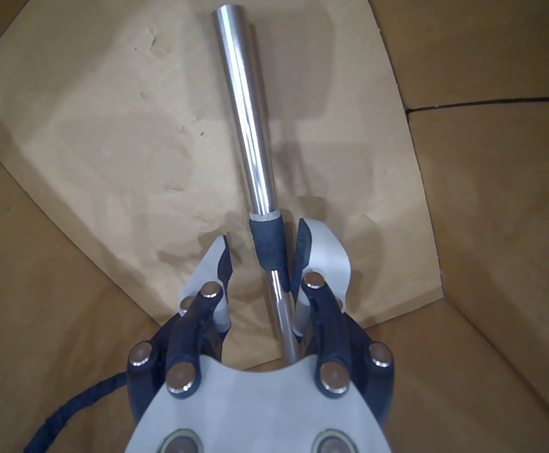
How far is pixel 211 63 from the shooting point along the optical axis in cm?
9.4

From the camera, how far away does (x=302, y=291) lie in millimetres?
84

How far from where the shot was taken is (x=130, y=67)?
0.09 m

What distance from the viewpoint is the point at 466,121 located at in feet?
0.23

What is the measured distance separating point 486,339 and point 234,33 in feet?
0.72

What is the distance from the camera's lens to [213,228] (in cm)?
13.2

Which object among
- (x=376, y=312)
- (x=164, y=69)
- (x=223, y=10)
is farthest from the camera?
(x=376, y=312)

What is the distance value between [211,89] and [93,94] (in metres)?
0.06

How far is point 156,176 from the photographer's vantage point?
118 millimetres

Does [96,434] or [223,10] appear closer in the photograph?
[223,10]

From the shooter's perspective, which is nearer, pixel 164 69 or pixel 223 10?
pixel 223 10

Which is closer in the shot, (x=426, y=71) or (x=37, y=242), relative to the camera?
(x=426, y=71)

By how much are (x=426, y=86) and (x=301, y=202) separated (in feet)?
0.26

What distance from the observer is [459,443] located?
0.308ft

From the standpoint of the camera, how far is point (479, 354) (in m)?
0.12

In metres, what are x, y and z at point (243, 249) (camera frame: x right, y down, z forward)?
(-0.016, 0.014, 0.138)

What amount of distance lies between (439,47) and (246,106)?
0.07 m

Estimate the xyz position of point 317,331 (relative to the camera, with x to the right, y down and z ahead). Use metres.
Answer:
(0.016, 0.034, 0.069)

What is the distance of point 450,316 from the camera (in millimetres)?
146

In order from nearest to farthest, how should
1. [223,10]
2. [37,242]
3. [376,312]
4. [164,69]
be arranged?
1. [223,10]
2. [164,69]
3. [37,242]
4. [376,312]

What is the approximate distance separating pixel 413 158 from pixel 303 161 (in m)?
0.06

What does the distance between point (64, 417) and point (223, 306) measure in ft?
0.34

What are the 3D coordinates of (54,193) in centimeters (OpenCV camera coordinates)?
(-13.2, -2.3, 12.1)
